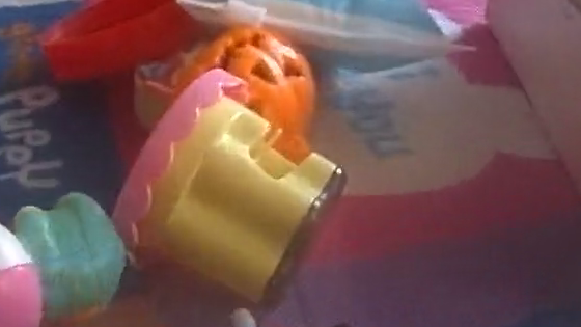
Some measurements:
If a depth map placed the red lid at the distance where the yellow cupcake toy really is, would the mapped distance for the red lid be too low or too high? -> too low
If pixel size alone were used to judge real size, would that method overestimate or underestimate the red lid relative to the yellow cupcake toy? -> underestimate
Because of the red lid, which side of the frame is the safe lane, left or right? -> right
Horizontally in the camera view, the space between the yellow cupcake toy and the red lid lies on which side of the yellow cupcake toy, left or right? -> left
